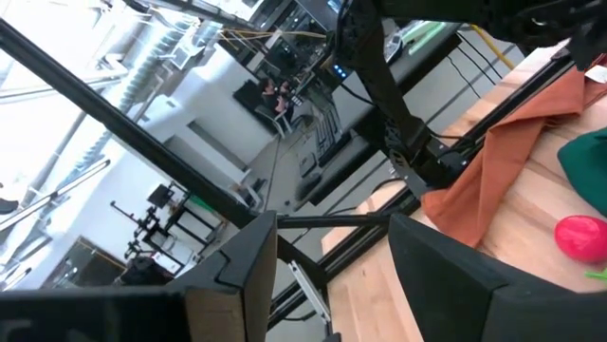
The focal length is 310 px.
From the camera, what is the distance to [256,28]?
4534 millimetres

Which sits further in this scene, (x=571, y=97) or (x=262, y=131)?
(x=262, y=131)

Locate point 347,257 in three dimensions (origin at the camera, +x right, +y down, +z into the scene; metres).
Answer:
(0.112, 0.199, 0.730)

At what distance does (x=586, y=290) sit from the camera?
1.148ft

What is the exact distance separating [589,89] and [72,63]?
14.924 feet

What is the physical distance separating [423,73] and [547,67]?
31.7 cm

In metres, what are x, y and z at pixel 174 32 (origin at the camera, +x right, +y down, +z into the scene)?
(-1.777, -1.983, 4.298)

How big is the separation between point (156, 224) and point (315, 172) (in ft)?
16.246

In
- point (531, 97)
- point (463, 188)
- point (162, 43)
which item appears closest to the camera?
point (463, 188)

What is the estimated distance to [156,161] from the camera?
24.39 inches

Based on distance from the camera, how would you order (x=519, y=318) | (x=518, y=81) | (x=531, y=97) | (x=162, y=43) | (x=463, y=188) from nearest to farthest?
(x=519, y=318)
(x=463, y=188)
(x=531, y=97)
(x=518, y=81)
(x=162, y=43)

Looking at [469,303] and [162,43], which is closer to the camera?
[469,303]

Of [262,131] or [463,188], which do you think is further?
[262,131]

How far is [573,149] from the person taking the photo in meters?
0.452

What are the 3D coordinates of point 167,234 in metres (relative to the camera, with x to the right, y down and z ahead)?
(-2.323, 1.054, 5.356)

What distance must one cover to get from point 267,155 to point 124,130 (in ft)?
13.894

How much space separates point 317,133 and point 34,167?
4.893m

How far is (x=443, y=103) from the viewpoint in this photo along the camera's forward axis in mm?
2647

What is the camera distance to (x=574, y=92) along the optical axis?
1.695 feet

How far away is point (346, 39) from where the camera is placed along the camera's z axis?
0.430 metres

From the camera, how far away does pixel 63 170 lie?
15.568 feet

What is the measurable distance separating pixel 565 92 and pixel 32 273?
6524 millimetres

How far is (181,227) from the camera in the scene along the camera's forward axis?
5.452 metres
